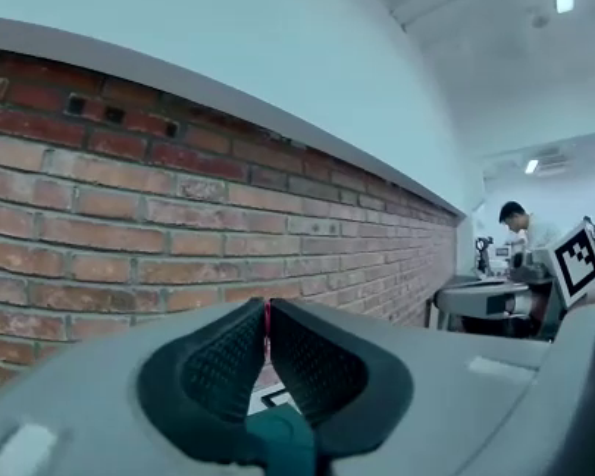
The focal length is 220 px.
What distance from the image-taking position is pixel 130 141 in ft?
1.039

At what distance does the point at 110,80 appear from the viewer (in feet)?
0.867

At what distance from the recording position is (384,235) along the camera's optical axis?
1.015 metres

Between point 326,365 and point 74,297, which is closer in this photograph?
point 326,365

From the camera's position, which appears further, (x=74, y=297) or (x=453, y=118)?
(x=453, y=118)

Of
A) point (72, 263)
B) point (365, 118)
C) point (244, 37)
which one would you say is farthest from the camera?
point (365, 118)

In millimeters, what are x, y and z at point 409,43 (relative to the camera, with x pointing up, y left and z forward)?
(1454, -952, 1263)

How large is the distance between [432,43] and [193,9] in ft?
8.129

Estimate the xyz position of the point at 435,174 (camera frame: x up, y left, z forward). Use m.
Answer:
(0.348, -0.836, 1.210)

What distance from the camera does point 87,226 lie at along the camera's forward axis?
283 millimetres

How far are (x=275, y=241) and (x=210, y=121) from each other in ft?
1.115

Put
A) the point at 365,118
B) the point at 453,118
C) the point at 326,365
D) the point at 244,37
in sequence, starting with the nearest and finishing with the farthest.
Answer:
the point at 326,365
the point at 244,37
the point at 365,118
the point at 453,118

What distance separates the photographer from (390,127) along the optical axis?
76.5 cm

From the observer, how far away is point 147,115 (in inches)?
13.02

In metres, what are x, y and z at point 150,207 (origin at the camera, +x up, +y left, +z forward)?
(0.049, 0.277, 0.360)

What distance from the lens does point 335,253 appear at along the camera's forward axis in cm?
75.5

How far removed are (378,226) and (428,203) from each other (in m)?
0.875

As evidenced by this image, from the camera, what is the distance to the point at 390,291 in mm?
1075

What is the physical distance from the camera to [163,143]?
0.362 metres

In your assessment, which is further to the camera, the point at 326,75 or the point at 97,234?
the point at 326,75

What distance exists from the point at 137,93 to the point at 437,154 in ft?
5.220

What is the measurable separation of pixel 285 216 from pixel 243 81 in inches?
14.05

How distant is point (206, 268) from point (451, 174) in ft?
6.466
